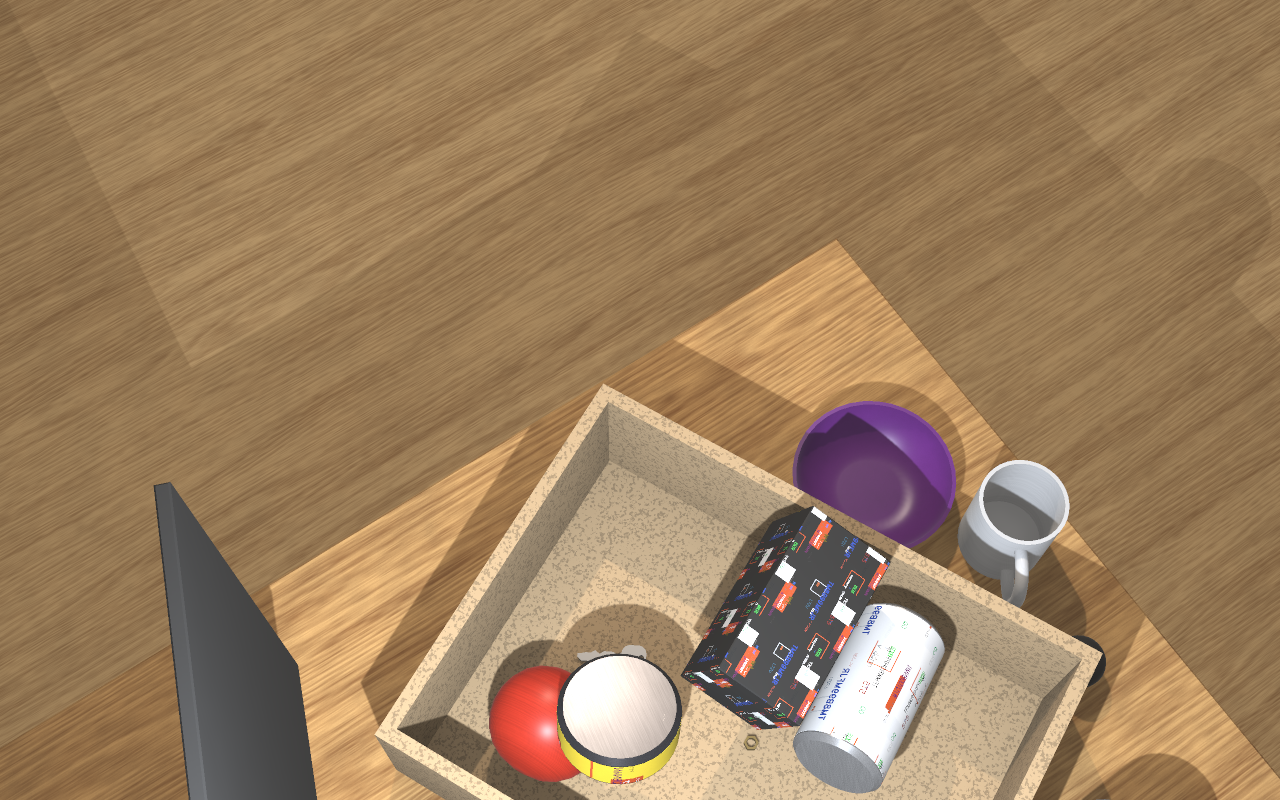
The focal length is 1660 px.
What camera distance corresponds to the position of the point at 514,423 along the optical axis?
91.02 inches

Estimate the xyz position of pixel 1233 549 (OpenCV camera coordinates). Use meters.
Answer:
(0.805, 0.203, 2.250)

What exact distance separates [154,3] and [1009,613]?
1.919 metres

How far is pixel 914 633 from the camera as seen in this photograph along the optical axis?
115.6 cm

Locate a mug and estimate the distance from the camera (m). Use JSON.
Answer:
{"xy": [1017, 514], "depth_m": 1.305}

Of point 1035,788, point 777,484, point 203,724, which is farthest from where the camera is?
point 777,484

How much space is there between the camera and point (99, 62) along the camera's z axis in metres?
2.544

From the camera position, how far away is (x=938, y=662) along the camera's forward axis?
1.172 meters

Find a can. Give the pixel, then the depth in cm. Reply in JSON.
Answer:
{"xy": [869, 698], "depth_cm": 112.3}

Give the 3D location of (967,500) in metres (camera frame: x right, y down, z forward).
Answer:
(0.259, 0.080, 1.313)

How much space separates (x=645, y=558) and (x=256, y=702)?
0.436m

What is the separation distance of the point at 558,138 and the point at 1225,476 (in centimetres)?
107.7

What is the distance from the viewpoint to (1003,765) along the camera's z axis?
48.30 inches

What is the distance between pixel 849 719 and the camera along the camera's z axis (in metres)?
1.113

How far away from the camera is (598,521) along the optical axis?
51.17 inches

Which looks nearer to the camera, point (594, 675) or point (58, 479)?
point (594, 675)

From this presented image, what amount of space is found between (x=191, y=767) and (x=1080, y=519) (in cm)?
172.6

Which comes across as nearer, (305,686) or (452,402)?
(305,686)

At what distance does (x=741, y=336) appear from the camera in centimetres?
136.9
